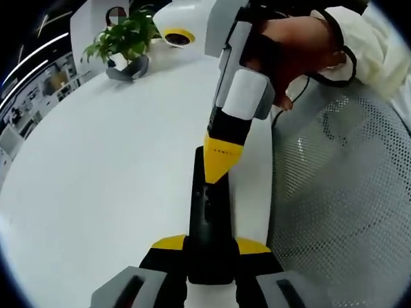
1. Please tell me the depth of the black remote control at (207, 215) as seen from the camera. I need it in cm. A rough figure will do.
Approx. 12 cm.
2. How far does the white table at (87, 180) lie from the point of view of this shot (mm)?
Approx. 161 mm.
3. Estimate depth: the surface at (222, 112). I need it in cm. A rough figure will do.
Approx. 9 cm.
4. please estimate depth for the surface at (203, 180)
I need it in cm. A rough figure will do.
Approx. 15 cm.
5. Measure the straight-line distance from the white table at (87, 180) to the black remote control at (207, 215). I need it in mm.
Approx. 180 mm.
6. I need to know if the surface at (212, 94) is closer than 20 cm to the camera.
No.
